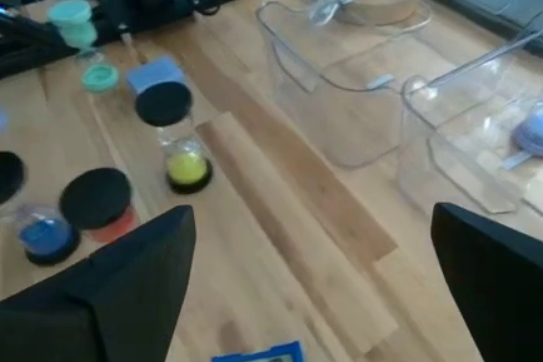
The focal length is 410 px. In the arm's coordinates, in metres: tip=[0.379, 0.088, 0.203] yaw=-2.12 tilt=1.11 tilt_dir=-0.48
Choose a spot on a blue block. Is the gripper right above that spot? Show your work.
Blue block: at (159, 72)
Where the gripper would land: below the image
Gap right in the image ≈ -0.179 m
Gap up in the image ≈ 0.324 m
Image right, in the arm's axes = (cos(yaw), sin(yaw)) = (cos(-2.12), sin(-2.12)) = (-0.522, -0.853)
Image up, in the arm's axes = (-sin(yaw), cos(yaw)) = (0.853, -0.522)
Move = gap right × image right + gap up × image up = -0.179 × (-0.522, -0.853) + 0.324 × (0.853, -0.522) = (0.370, -0.016) m
Target = tip + move = (0.379, 0.088) + (0.370, -0.016) = (0.749, 0.072) m
Distance to move = √(0.370² + (-0.016)²) = 0.370 m
Lined up (within 0.02 m)? 0.370 ≥ 0.02, so no
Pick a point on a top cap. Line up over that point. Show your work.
Top cap: at (165, 99)
Where the gripper would land: below the image
Gap right in the image ≈ -0.120 m
Gap up in the image ≈ 0.189 m
Image right, in the arm's axes = (cos(yaw), sin(yaw)) = (cos(-2.12), sin(-2.12)) = (-0.522, -0.853)
Image up, in the arm's axes = (-sin(yaw), cos(yaw)) = (0.853, -0.522)
Move = gap right × image right + gap up × image up = -0.120 × (-0.522, -0.853) + 0.189 × (0.853, -0.522) = (0.224, 0.004) m
Target = tip + move = (0.379, 0.088) + (0.224, 0.004) = (0.603, 0.092) m
Distance to move = √(0.224² + 0.004²) = 0.224 m
Already lined up (within 0.02 m)? 0.224 ≥ 0.02, so no
